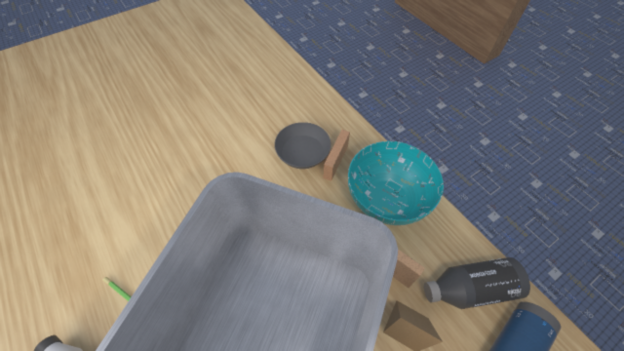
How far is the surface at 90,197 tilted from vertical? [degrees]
90

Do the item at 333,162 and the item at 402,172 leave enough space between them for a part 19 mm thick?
Yes

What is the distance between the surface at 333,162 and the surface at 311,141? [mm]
105

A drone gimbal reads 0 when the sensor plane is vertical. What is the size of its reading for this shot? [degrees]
57

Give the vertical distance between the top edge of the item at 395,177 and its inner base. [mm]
68

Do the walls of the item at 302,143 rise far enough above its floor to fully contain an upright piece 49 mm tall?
No

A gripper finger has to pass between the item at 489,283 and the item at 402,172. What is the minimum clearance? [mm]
84

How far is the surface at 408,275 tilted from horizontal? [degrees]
90

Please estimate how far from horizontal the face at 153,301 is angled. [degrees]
90

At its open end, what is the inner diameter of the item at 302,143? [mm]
111

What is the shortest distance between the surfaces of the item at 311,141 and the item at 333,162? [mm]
6

